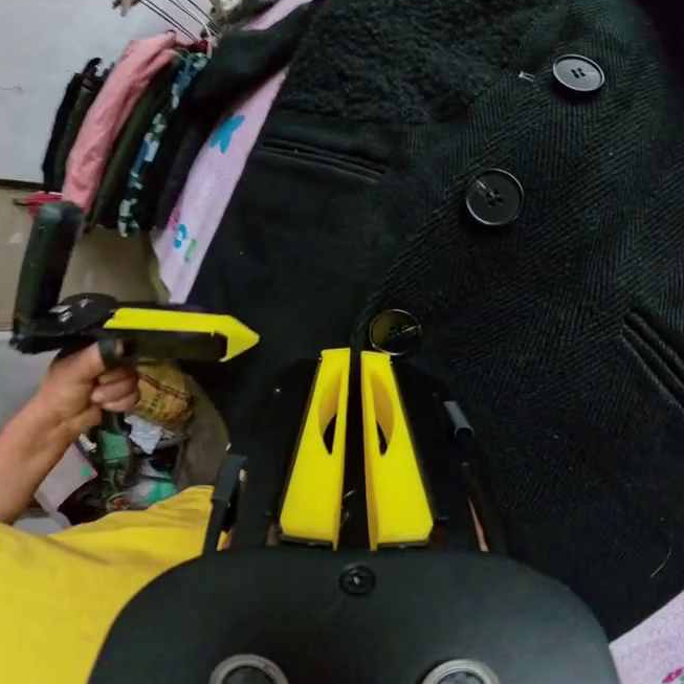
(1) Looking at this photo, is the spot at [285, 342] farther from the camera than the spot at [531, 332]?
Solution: Yes
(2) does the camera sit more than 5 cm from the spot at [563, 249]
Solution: Yes
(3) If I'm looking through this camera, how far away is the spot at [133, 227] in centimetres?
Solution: About 49.9 cm
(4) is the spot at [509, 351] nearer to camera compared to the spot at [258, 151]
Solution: Yes
